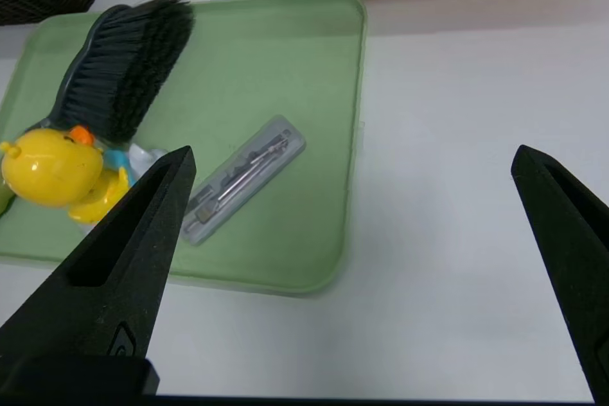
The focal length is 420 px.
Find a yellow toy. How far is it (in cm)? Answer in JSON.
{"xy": [57, 175], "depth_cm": 26.2}
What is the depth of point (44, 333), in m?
0.062
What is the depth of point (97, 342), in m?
0.065
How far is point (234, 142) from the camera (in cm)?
36.1
